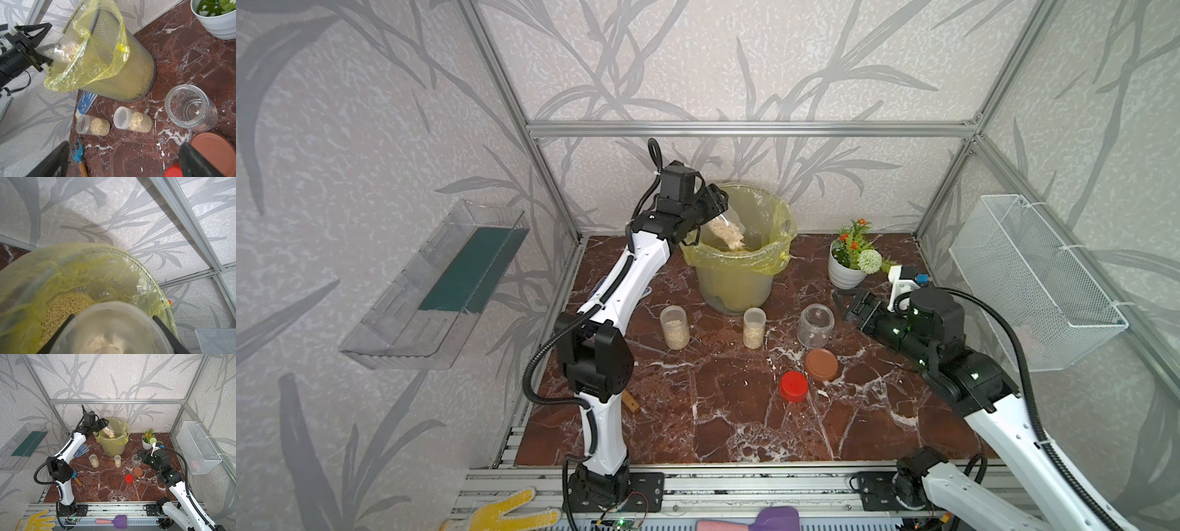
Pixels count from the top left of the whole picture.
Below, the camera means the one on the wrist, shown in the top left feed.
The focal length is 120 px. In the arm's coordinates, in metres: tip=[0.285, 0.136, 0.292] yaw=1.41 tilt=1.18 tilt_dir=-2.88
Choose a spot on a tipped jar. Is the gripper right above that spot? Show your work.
Tipped jar: at (65, 48)
Where the gripper would land: (214, 154)
Offset right in the picture ≈ -0.198 m
Offset up in the picture ≈ 0.212 m
Picture right, in the arm's axes = (cos(yaw), sin(yaw)) = (cos(1.41), sin(1.41)) = (0.160, 0.987)
Picture up, in the arm's axes = (-sin(yaw), cos(yaw)) = (-0.987, 0.160)
Move = offset right × picture right + offset up × picture up = -0.198 × (0.160, 0.987) + 0.212 × (-0.987, 0.160) = (-0.241, -0.162) m
Target = tip + move = (0.285, 0.136) + (-0.241, -0.162) = (0.044, -0.026) m
Length of the move = √((-0.241)² + (-0.162)²) = 0.290 m
Lined up (within 0.02 m)? 0.290 ≥ 0.02, so no
